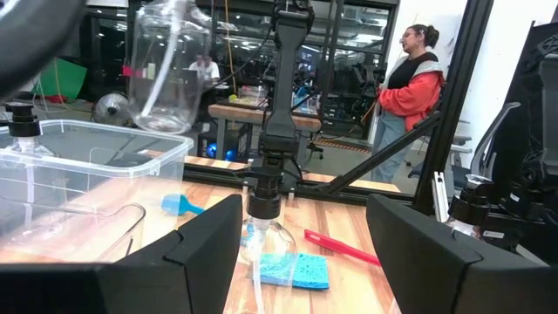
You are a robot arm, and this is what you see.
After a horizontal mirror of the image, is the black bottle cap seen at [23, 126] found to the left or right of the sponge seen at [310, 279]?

right

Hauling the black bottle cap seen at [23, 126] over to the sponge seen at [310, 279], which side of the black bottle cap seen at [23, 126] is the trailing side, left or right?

left

